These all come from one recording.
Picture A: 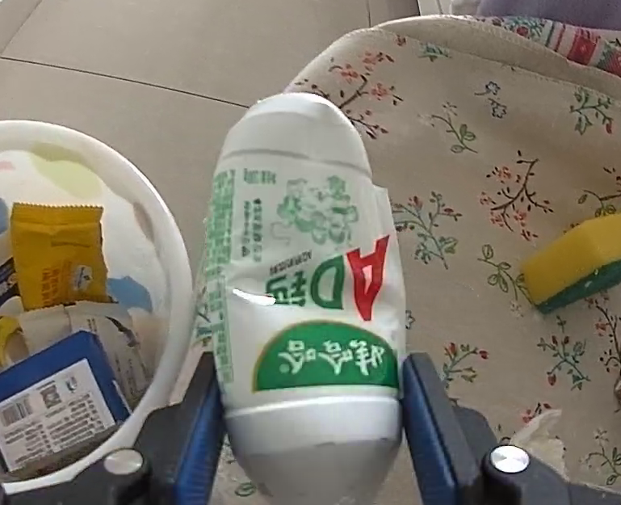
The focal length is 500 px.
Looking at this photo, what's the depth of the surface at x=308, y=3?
It's about 86.5 cm away.
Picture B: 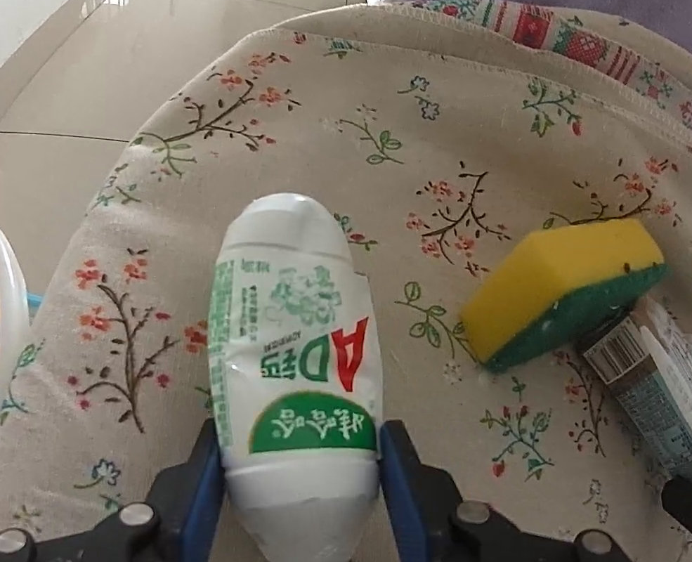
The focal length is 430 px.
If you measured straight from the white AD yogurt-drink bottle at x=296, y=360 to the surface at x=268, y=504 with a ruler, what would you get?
Roughly 3.7 cm.
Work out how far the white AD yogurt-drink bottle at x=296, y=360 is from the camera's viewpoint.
It's roughly 10.9 cm from the lens.
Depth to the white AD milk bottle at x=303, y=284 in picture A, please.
Roughly 11.1 cm from the viewpoint.
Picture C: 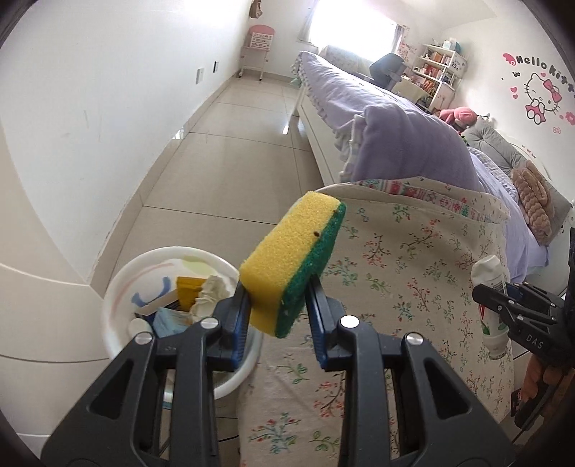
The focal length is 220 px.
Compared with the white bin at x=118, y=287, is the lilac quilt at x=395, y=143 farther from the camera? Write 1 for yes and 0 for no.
1
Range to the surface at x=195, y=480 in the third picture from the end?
It's 7.9 cm away.
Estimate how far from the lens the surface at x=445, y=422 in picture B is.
15.2 cm or so.
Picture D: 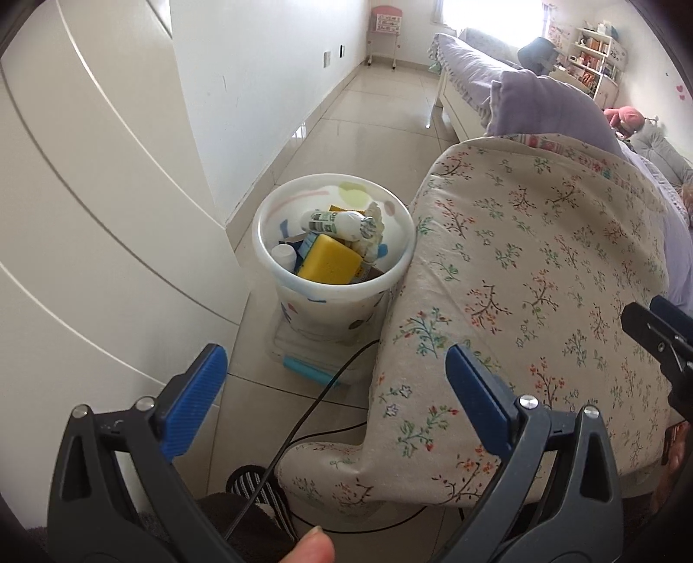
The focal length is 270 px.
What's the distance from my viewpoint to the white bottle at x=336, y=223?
It's roughly 32.1 cm from the lens.
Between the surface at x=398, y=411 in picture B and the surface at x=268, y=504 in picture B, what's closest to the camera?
Should be the surface at x=268, y=504 in picture B.
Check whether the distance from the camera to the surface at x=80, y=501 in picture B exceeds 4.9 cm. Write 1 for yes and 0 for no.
1
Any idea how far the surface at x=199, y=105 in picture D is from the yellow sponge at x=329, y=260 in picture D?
Roughly 39.5 cm in a straight line.
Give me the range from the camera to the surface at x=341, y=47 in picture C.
Roughly 187.3 cm from the viewpoint.
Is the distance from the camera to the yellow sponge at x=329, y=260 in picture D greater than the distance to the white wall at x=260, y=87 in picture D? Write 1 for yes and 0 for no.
0
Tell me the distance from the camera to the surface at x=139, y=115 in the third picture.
It's 51.2 cm away.
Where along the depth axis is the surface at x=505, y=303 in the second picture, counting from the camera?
14.8 cm, roughly.
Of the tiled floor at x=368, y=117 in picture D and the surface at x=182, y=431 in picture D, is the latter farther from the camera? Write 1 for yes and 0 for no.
0
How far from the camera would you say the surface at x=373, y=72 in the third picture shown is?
Looks like 167.3 cm.
